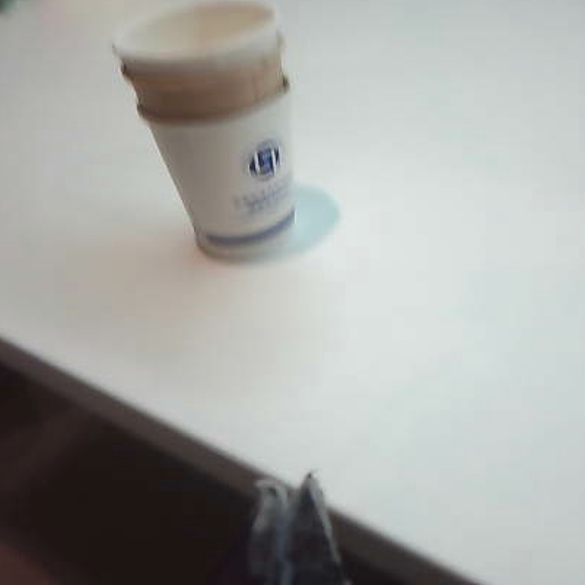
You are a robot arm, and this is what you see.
Q1. Width of the cup please. I need it in m. Format: JSON
A1. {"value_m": 0.062}

Q2. Estimate how far from the lens the cup is. I need it in m. Format: JSON
A2. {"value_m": 0.277}

Q3. From the image, estimate how long the cup really is. I need it in m. Format: JSON
A3. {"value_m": 0.125}

